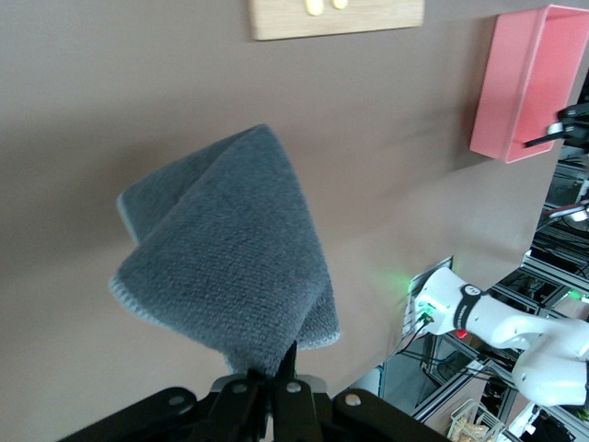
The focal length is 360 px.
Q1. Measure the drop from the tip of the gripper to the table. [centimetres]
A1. I'd estimate 37.6 centimetres.

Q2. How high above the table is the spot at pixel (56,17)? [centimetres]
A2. Its height is 0.0 centimetres.

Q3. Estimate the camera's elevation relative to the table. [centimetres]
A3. It's 47.9 centimetres up.

